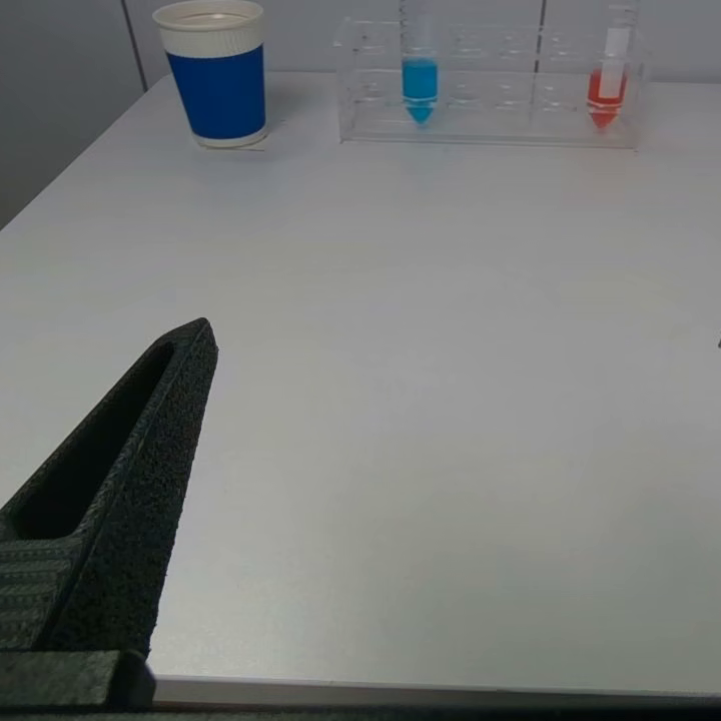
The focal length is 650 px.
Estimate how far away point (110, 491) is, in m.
0.080
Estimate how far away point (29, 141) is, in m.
0.752
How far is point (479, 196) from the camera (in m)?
0.454
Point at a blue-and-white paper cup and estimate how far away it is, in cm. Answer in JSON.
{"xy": [220, 70], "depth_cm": 46.3}
